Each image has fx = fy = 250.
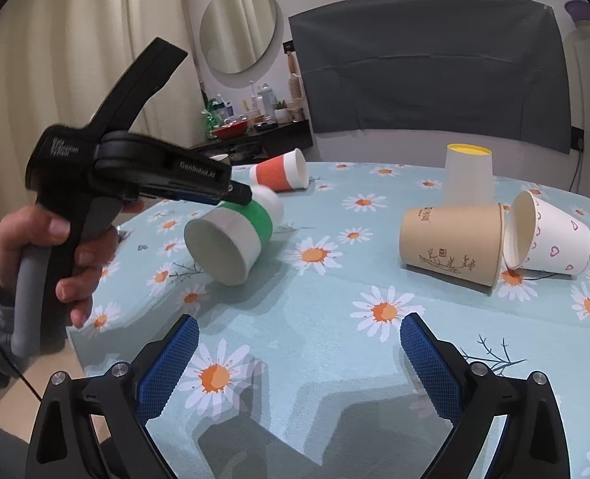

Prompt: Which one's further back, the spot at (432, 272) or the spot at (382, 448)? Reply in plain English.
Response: The spot at (432, 272) is further.

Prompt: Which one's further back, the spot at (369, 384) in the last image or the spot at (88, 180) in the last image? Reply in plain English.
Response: My answer is the spot at (369, 384) in the last image.

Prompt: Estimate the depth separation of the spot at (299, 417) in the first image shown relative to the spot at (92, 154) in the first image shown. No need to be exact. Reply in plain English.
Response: Roughly 3 centimeters farther from the camera.

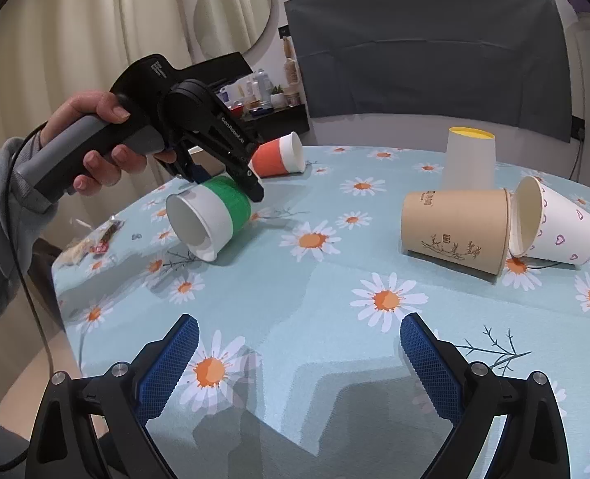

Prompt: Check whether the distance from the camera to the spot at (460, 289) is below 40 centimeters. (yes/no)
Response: Yes

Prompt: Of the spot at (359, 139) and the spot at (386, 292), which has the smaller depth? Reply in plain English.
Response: The spot at (386, 292) is in front.

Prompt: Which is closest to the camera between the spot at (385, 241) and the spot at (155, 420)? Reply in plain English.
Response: The spot at (155, 420).

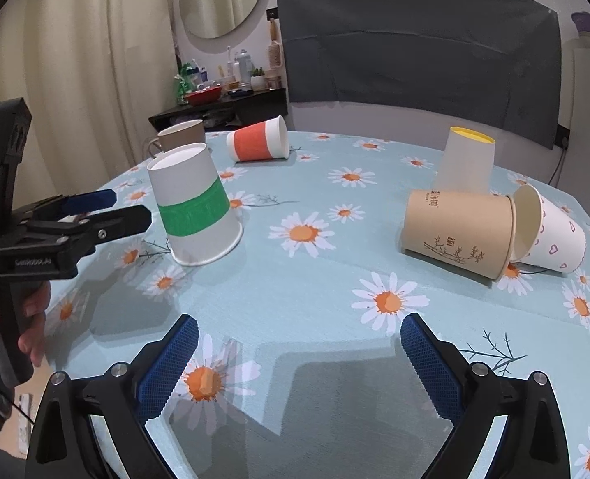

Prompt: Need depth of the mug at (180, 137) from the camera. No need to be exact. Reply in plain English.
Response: 43 centimeters from the camera.

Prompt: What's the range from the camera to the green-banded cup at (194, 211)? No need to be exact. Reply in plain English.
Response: Maybe 19 centimeters.

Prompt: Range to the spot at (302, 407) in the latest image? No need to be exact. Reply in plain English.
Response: Maybe 11 centimeters.

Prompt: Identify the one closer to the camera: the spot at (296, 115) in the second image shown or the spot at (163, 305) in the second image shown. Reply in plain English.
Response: The spot at (163, 305) in the second image shown is closer.

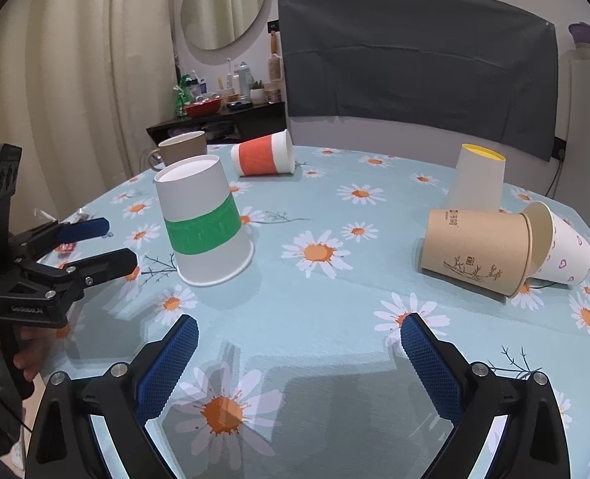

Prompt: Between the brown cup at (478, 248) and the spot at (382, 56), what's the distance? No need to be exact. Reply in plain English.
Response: About 93 centimeters apart.

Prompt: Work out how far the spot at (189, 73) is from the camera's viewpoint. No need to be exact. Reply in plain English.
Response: Roughly 111 centimeters.

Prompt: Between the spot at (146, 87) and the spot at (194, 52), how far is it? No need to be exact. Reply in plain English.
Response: Just about 33 centimeters.

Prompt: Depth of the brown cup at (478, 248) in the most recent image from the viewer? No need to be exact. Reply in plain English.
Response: Estimated at 15 centimeters.

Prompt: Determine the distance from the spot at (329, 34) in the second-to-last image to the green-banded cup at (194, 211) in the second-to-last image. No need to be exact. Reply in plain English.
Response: ~100 centimeters

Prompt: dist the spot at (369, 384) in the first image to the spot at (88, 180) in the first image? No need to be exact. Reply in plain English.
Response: Close to 19 centimeters.

